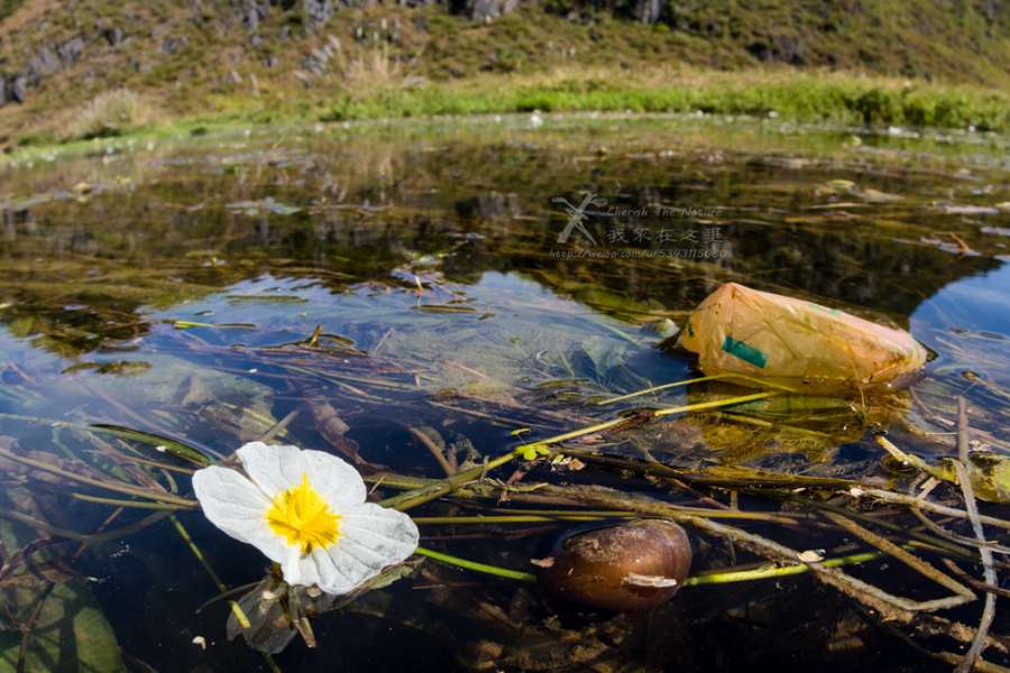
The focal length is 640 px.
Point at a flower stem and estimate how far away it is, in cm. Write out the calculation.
Location: (776, 570)
Opposite edges: (683, 583), (910, 547)
Size in the image = √((910 − 683)² + (583 − 547)²) = 230 px
True size ≈ 4.4 cm
Depth = focal length × true size / size in the image = 640 × 4.4 / 230 = 12.2 cm
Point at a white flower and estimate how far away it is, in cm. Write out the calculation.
Location: (305, 516)
Opposite edges: (198, 471), (406, 556)
Size in the image = √((406 − 198)² + (556 − 471)²) = 225 px
True size ≈ 4.3 cm
Depth = focal length × true size / size in the image = 640 × 4.3 / 225 = 12.2 cm
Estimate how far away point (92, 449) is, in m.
0.160
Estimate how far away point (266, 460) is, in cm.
12.5
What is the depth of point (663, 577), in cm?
11.9
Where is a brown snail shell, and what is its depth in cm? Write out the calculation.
Location: (620, 567)
Opposite edges: (538, 580), (690, 554)
Size in the image = √((690 − 538)² + (580 − 554)²) = 154 px
True size ≈ 2.9 cm
Depth = focal length × true size / size in the image = 640 × 2.9 / 154 = 12.1 cm
